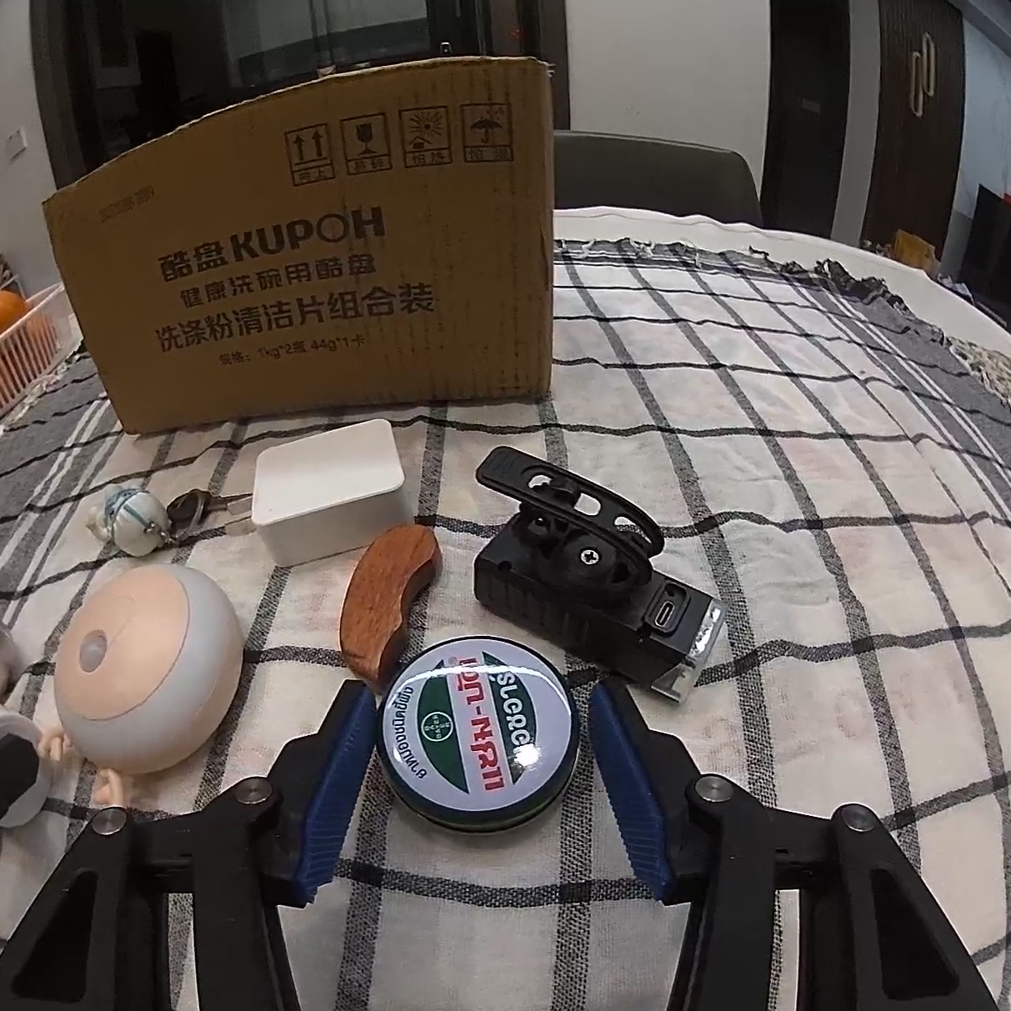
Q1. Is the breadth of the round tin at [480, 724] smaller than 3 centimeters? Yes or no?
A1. no

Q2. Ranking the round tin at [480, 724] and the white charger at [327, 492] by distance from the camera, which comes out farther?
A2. the white charger

